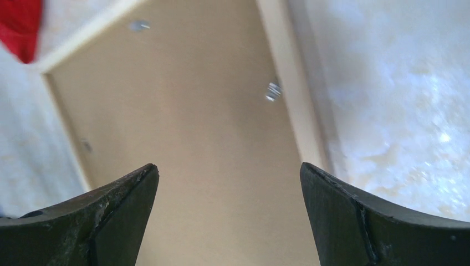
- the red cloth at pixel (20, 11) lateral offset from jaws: left 26.9cm
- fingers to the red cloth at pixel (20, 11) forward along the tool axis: 23.5cm
